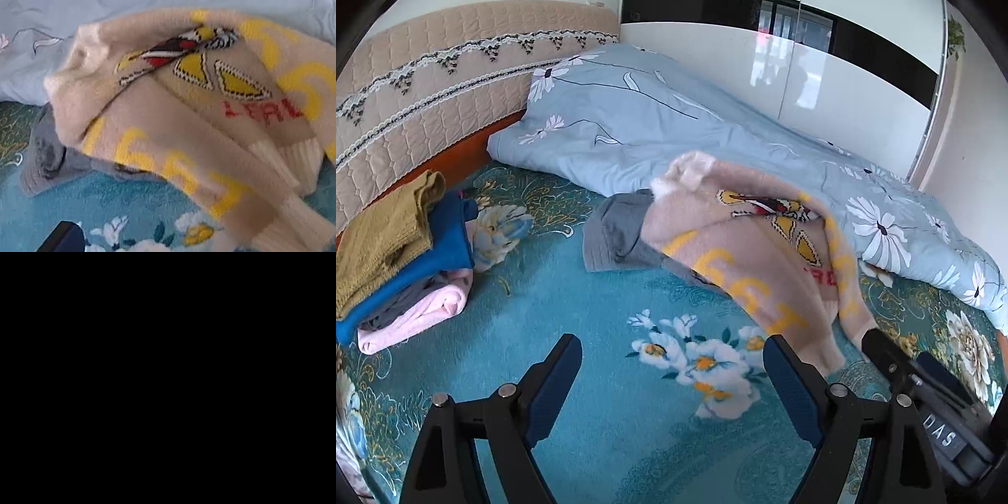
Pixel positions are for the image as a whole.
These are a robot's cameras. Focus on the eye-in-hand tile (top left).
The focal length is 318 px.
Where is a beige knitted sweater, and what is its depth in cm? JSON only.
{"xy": [208, 112], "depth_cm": 29.1}
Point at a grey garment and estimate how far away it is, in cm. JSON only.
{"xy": [47, 159], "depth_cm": 39.8}
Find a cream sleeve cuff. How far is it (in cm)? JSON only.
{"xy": [290, 242], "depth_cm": 24.1}
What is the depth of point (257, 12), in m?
0.477
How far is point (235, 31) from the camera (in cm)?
29.6
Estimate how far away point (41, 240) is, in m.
0.337
